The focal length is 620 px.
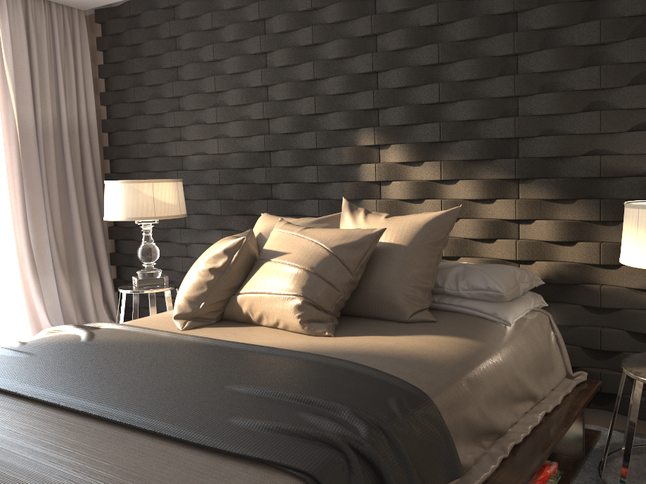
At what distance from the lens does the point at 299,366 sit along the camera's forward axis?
197 cm

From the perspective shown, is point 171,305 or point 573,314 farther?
point 171,305

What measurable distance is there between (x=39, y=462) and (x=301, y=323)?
3.33 ft

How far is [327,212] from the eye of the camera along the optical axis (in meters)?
3.62

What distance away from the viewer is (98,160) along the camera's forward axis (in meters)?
4.86

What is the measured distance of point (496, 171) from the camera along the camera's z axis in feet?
9.76

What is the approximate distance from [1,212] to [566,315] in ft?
11.5

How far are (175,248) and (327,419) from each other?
3.08 meters

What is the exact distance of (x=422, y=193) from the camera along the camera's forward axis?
323 cm

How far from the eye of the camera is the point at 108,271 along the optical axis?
15.8 feet

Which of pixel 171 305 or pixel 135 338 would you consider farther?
pixel 171 305

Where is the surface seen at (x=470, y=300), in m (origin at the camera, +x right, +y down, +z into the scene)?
(0.64, 0.25, 2.65)

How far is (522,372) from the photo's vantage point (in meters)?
2.34

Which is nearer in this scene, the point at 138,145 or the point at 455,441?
the point at 455,441

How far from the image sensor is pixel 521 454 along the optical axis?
208 centimetres

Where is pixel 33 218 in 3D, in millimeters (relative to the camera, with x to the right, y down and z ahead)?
(-1935, -165, 4412)

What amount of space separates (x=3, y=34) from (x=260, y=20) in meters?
1.72

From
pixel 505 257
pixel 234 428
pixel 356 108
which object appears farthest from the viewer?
pixel 356 108

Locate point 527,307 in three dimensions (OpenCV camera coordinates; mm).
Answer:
(911, 293, 2687)

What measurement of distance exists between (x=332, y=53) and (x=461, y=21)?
0.80 m

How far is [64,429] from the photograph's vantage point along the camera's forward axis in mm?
1725

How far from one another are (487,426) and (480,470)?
0.15m

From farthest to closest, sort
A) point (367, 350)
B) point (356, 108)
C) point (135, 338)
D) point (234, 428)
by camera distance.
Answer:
1. point (356, 108)
2. point (135, 338)
3. point (367, 350)
4. point (234, 428)
